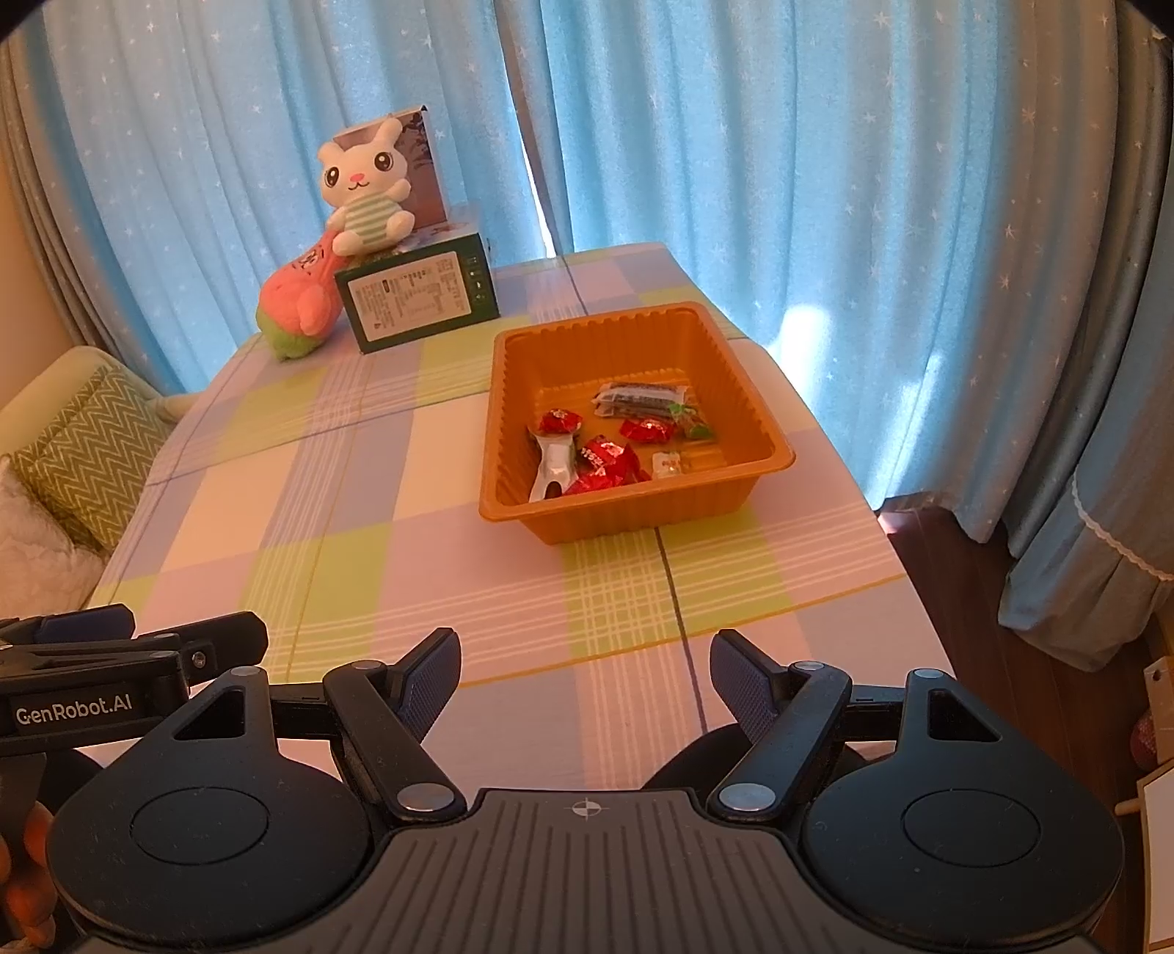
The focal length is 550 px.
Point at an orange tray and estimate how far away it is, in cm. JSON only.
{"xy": [548, 365], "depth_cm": 55.2}
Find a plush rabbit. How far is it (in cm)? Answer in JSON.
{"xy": [365, 180], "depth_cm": 58.0}
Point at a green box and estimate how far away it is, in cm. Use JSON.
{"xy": [425, 286], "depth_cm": 66.1}
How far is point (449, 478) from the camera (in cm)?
49.3
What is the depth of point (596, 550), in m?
0.41
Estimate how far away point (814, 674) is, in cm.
8.8
